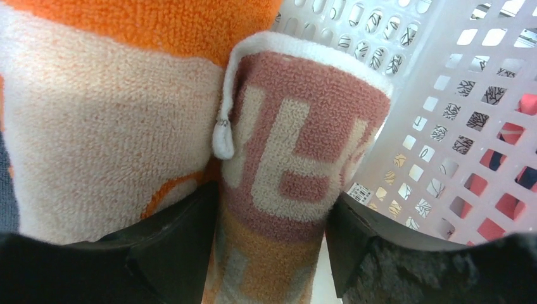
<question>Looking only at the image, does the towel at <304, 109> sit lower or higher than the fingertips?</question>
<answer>higher</answer>
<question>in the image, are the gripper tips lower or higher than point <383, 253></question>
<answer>higher</answer>
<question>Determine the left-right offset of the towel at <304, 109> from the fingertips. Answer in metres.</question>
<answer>right by 0.012</answer>
